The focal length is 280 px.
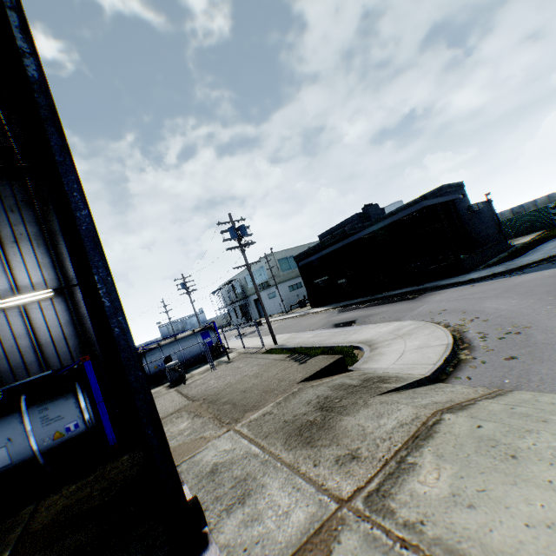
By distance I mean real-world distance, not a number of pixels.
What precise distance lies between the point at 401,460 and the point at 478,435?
110cm

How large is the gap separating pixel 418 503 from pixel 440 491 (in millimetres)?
306

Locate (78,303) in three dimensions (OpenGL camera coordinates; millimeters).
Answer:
(-8427, -1083, -11750)

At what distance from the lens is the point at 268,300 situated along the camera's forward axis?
49.2m

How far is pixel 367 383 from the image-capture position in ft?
23.9

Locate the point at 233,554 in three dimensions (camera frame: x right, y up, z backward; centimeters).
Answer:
(-54, -337, -338)

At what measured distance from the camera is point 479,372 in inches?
267

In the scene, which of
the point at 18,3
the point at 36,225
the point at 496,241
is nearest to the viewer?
the point at 18,3

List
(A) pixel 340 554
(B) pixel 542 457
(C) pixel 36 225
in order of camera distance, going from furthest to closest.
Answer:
1. (C) pixel 36 225
2. (B) pixel 542 457
3. (A) pixel 340 554

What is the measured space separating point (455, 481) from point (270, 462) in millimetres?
2950

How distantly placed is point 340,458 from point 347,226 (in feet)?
97.7

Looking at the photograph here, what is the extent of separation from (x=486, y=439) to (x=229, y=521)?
3.72m

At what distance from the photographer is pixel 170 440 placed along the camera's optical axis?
7.69 meters

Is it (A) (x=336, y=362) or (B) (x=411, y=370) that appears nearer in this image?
(B) (x=411, y=370)

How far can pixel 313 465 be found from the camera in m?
4.49

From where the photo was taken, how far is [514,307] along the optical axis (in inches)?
408

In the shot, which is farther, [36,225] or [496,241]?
[496,241]

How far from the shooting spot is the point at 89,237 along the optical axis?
3.92m

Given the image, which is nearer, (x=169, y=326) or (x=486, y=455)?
(x=486, y=455)

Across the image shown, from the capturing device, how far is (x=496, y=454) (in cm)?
343

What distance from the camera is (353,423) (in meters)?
5.26

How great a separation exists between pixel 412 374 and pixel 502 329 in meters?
3.85

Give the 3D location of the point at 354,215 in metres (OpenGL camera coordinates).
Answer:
(8.38, 6.85, -30.64)
